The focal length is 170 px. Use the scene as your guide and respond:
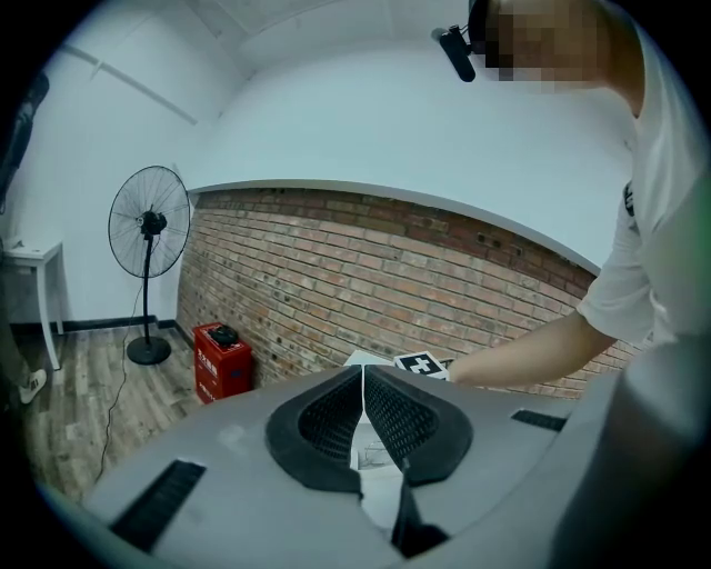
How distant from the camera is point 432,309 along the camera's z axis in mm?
650

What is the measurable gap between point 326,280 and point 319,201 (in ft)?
1.334

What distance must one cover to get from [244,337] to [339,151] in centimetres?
113.1

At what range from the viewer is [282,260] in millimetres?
832

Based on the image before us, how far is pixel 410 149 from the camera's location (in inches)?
21.89

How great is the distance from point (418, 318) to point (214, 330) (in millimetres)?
1067

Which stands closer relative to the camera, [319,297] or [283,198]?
[319,297]

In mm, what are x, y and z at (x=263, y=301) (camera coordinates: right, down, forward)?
(-519, 98, 855)

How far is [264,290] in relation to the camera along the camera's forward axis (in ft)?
2.805

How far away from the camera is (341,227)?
0.757 m

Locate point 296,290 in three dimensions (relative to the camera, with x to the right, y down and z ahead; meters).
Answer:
(-0.307, 0.033, 0.804)

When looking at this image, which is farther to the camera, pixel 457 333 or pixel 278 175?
pixel 278 175

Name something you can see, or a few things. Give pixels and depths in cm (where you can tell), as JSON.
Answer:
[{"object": "brick wall", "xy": [367, 279], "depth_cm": 72.0}, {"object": "red box", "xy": [220, 361], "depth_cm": 62.5}, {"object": "standing fan", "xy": [148, 228]}]

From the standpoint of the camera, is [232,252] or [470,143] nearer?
[470,143]

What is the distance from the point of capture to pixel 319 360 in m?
0.763

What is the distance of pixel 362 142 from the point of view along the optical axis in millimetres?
605

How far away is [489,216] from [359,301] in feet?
2.055

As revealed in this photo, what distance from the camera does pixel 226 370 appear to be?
0.654 m
